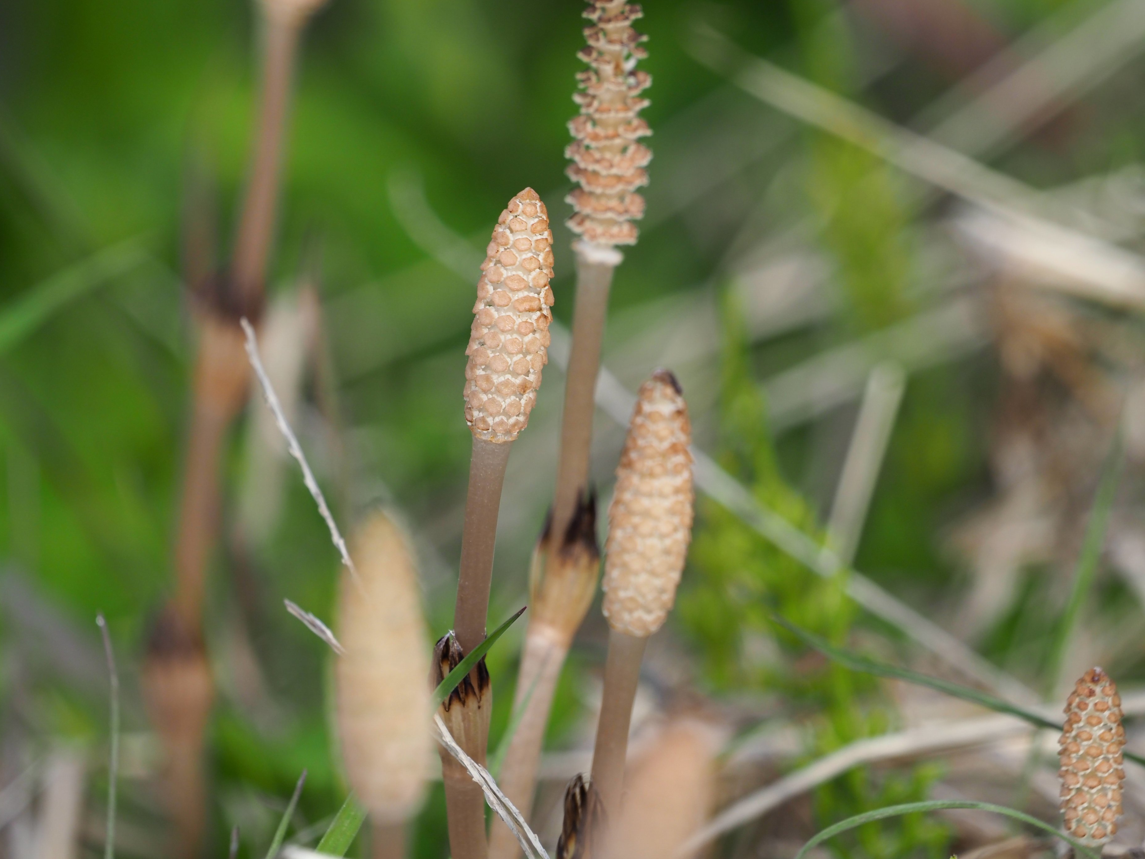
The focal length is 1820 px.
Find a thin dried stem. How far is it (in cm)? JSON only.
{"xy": [264, 164], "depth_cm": 21.3}
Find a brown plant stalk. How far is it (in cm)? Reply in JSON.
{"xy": [644, 561], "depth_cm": 15.6}
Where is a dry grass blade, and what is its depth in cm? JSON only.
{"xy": [292, 441], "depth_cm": 17.2}
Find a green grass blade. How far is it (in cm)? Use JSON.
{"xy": [916, 677], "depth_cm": 18.3}
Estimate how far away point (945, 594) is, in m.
0.284
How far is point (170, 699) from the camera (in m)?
0.211
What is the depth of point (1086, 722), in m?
0.157
